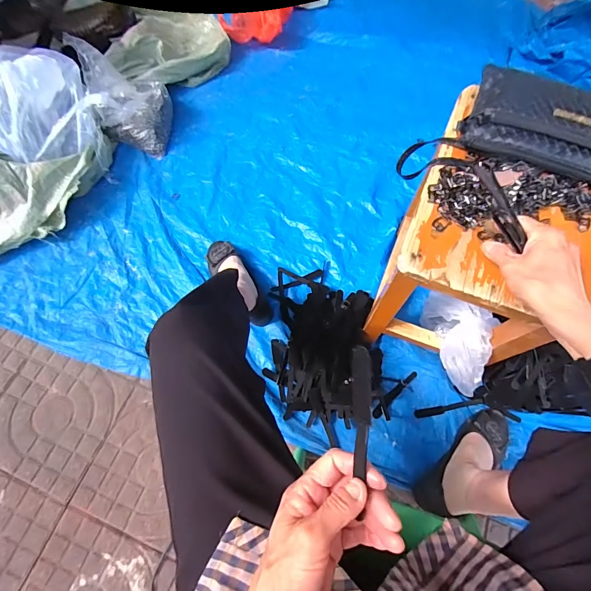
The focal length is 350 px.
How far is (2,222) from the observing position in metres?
0.830

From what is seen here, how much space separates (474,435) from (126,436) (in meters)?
0.693

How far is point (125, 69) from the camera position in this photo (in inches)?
39.65

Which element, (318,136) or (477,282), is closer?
(477,282)

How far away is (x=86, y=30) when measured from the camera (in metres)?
1.127

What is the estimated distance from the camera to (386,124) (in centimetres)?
102.6

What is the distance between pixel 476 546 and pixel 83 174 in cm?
104.0

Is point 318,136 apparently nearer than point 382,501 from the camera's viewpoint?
No

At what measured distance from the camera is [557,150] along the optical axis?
1.408 feet

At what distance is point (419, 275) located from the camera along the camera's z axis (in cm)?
42.5

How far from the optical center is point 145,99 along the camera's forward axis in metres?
0.945

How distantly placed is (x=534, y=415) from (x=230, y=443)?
2.145ft

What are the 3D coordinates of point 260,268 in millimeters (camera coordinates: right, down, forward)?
(-84, -66, 849)

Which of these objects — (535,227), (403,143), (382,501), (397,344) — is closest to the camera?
(382,501)

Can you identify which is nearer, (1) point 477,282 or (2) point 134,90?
(1) point 477,282

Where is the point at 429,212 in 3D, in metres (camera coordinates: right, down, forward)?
(0.170, -0.106, 0.449)

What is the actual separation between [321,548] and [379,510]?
0.161 ft

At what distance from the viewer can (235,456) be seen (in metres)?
0.339

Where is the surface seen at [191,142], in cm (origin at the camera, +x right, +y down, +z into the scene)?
(-29.6, -43.7, 100.8)

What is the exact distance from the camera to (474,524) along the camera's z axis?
1.943 feet

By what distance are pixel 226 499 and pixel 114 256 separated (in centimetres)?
72.3

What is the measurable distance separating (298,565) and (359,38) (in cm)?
135.2

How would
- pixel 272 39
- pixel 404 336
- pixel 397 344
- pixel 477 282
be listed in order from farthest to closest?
1. pixel 272 39
2. pixel 397 344
3. pixel 404 336
4. pixel 477 282
